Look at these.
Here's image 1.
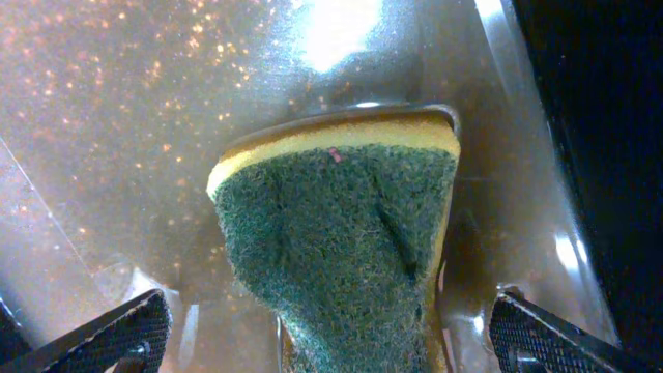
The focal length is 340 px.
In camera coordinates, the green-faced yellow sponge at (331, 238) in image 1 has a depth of 7.4 centimetres.
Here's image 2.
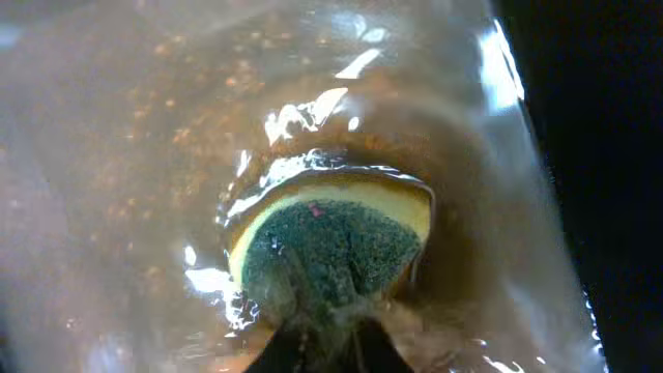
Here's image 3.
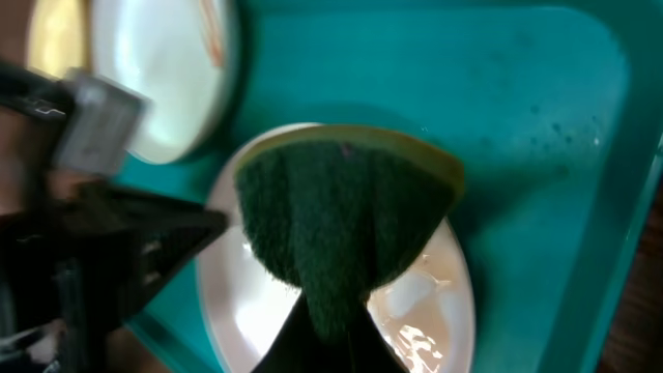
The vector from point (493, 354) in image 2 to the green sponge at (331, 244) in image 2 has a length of 5.7 centimetres.
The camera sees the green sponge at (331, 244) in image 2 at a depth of 9.3 centimetres.
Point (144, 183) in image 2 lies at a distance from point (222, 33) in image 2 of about 5.1 centimetres.
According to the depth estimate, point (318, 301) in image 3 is 7.7 centimetres from the camera.
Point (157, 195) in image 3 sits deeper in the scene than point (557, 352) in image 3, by 5.3 centimetres.
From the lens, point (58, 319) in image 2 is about 10.6 centimetres away.
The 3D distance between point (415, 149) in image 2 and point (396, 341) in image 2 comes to 5.6 centimetres.
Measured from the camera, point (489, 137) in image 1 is 8.8 centimetres away.
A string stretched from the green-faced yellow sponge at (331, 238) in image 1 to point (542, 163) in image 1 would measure 6.0 centimetres.
